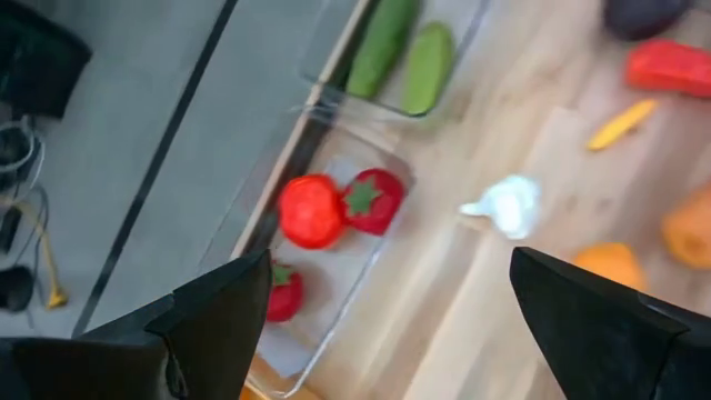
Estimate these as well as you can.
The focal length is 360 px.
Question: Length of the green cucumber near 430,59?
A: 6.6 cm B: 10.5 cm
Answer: B

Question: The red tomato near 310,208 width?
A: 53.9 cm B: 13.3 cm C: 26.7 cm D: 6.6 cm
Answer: D

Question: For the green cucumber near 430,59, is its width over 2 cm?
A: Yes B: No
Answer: A

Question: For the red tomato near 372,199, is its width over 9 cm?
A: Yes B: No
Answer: B

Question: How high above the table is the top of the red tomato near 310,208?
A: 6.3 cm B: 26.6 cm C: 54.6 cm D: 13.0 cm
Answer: A

